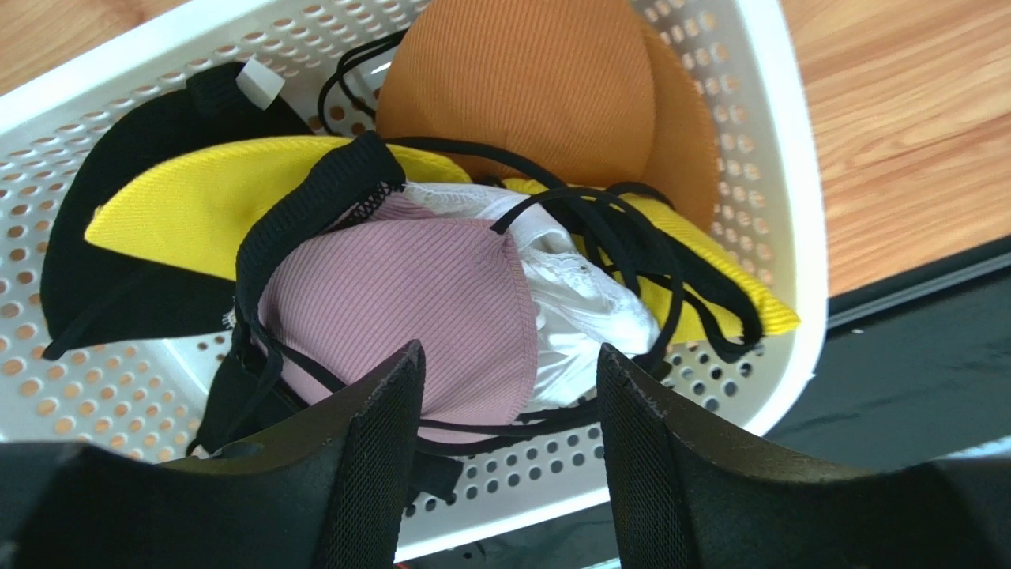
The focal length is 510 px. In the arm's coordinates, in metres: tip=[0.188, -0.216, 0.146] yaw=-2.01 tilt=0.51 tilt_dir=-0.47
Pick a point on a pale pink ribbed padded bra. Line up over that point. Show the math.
Pale pink ribbed padded bra: at (404, 297)
Where the gripper would land: (509, 319)
Gap right in the image ≈ -0.034 m
Gap up in the image ≈ 0.008 m
Image right, in the arm's axes = (cos(yaw), sin(yaw)) = (cos(-2.01), sin(-2.01)) = (-0.425, -0.905)
Image up, in the arm's axes = (-sin(yaw), cos(yaw)) = (0.905, -0.425)
Move = gap right * image right + gap up * image up = -0.034 * (-0.425, -0.905) + 0.008 * (0.905, -0.425) = (0.022, 0.027) m
Goal = tip + move = (0.188, -0.216) + (0.022, 0.027) = (0.210, -0.189) m
Length of the move = sqrt(0.022^2 + 0.027^2) = 0.035 m
Lined up before moving (within 0.02 m)? 0.035 >= 0.02, so no
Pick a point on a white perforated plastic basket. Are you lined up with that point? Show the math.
White perforated plastic basket: at (759, 143)
Where the gripper would land: (509, 319)
Gap right in the image ≈ 0.091 m
Gap up in the image ≈ 0.055 m
Image right, in the arm's axes = (cos(yaw), sin(yaw)) = (cos(-2.01), sin(-2.01)) = (-0.425, -0.905)
Image up, in the arm's axes = (-sin(yaw), cos(yaw)) = (0.905, -0.425)
Move = gap right * image right + gap up * image up = 0.091 * (-0.425, -0.905) + 0.055 * (0.905, -0.425) = (0.011, -0.106) m
Goal = tip + move = (0.188, -0.216) + (0.011, -0.106) = (0.199, -0.322) m
Length of the move = sqrt(0.011^2 + (-0.106)^2) = 0.107 m
Lined up (within 0.02 m)? 0.107 >= 0.02, so no
